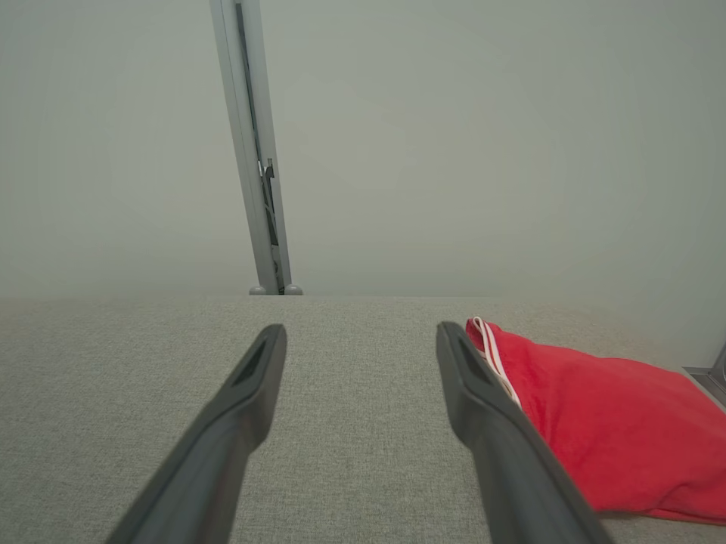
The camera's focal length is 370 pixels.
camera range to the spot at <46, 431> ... 27.8 cm
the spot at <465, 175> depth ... 69.5 cm
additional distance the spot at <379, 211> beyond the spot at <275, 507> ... 51.1 cm
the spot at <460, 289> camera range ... 79.1 cm
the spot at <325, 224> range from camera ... 76.0 cm
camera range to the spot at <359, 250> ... 77.6 cm
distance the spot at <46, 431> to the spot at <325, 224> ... 55.9 cm
